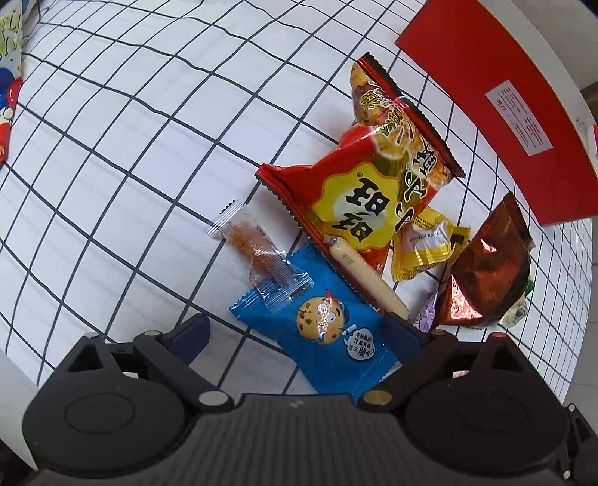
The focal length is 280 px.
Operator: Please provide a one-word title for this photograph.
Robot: Snacks
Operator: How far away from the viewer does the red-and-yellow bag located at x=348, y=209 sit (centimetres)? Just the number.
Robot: 14.4
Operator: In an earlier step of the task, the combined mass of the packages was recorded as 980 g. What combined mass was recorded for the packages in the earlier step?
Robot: The recorded combined mass was 980 g.
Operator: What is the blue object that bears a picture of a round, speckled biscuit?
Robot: It is a packet that appears to contain cookies.
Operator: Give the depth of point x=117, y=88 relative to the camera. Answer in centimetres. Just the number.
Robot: 15.2
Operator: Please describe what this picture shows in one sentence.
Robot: A black gripper is positioned above an assortment of colourful wrapped packages on a white cloth with a dark grid pattern, with a red box nearby.
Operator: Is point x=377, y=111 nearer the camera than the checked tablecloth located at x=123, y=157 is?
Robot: yes
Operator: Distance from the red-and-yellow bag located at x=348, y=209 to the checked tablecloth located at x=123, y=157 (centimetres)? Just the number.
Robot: 14.5
